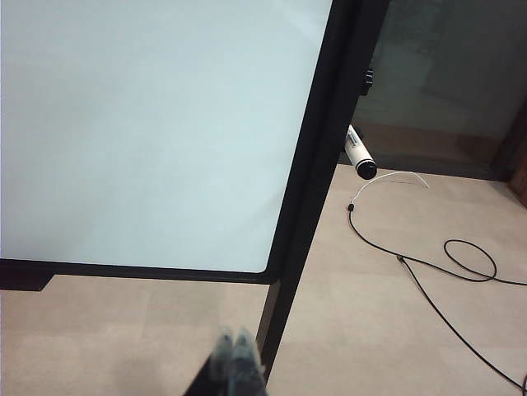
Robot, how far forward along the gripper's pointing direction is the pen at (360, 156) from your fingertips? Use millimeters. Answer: 211 mm
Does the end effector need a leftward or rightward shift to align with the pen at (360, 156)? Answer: Right
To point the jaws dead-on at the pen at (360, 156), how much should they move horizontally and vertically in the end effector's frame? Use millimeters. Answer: Right by 78 mm / down by 47 mm
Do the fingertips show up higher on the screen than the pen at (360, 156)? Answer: No
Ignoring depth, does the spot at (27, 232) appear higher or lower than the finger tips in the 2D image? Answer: Higher
